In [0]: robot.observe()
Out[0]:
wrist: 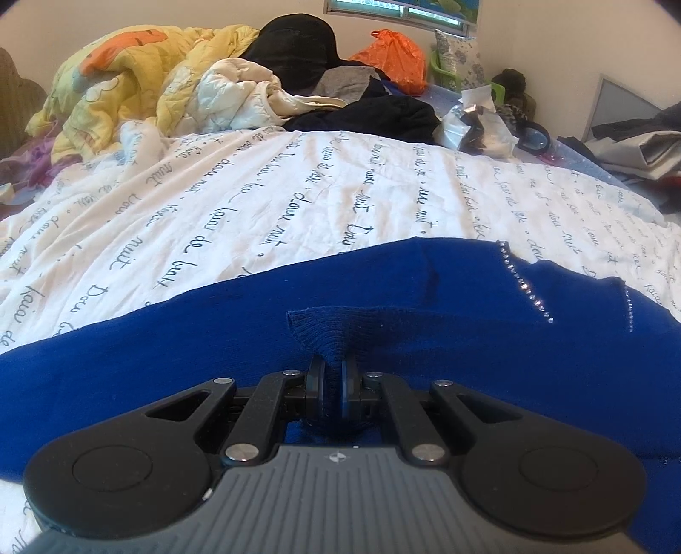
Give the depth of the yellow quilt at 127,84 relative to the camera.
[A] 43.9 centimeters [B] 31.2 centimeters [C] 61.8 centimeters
A
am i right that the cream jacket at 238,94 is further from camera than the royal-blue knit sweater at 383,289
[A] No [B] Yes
B
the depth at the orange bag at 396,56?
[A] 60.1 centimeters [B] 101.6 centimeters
B
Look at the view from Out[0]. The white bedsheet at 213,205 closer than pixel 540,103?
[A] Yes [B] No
A
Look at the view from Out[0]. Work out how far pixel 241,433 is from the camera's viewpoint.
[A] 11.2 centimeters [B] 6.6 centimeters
B
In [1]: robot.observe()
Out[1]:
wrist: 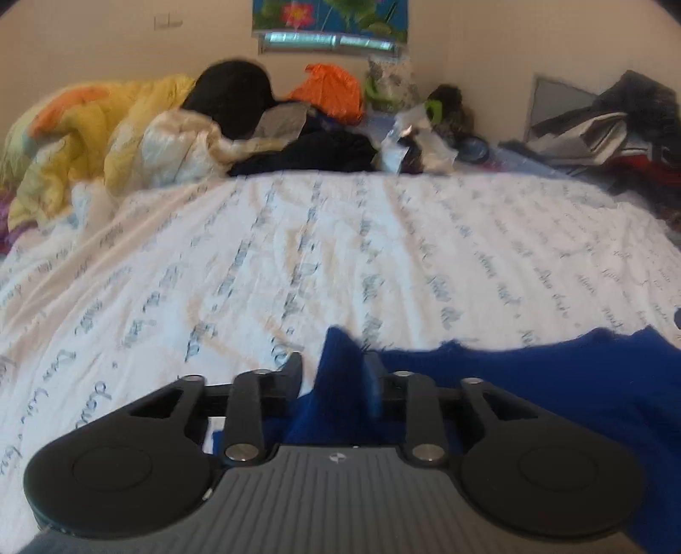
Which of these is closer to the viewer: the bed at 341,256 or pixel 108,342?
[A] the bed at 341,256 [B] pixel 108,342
B
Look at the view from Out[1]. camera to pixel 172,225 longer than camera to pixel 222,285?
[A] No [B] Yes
B
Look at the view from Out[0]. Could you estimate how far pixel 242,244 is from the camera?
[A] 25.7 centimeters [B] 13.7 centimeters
A
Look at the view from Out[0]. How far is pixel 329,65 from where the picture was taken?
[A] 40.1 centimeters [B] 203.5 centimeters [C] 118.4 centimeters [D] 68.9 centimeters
D
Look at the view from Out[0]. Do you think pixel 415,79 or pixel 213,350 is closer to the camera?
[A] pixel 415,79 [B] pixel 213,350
B
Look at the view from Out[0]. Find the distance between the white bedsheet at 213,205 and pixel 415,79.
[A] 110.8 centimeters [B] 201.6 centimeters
A
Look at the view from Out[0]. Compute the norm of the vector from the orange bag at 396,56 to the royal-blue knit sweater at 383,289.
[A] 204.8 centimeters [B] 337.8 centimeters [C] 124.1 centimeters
C
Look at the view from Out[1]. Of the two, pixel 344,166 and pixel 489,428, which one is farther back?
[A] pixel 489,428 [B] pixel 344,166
B
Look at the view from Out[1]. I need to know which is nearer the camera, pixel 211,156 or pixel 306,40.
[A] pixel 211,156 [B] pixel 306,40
A
